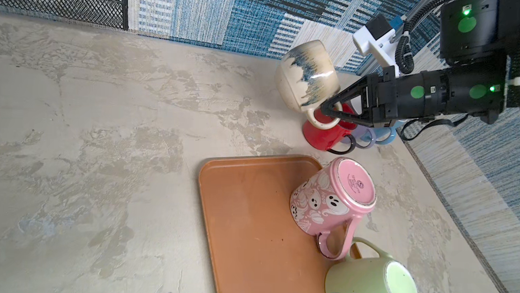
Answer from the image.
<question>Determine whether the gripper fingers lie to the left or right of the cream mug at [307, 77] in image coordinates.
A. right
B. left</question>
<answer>B.</answer>
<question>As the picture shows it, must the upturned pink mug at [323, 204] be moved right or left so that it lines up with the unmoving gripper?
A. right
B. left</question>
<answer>B.</answer>
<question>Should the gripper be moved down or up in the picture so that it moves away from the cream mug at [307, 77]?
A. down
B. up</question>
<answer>A.</answer>
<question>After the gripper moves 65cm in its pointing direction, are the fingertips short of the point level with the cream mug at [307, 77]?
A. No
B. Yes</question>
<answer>A.</answer>
